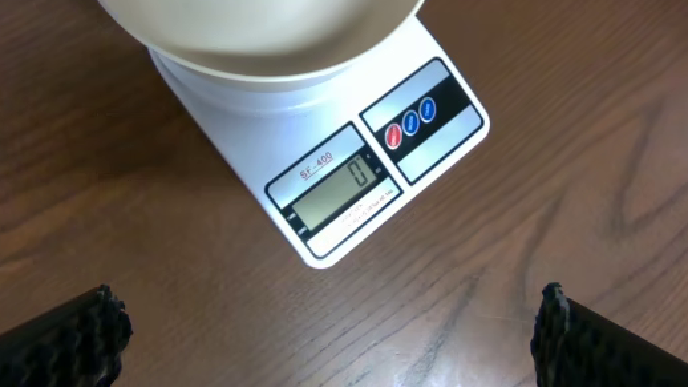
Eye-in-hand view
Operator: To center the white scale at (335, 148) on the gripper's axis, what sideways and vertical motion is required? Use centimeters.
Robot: Right: 0.1 cm; down: 3.3 cm
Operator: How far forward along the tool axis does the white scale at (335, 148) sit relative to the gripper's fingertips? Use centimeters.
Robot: Approximately 16.9 cm
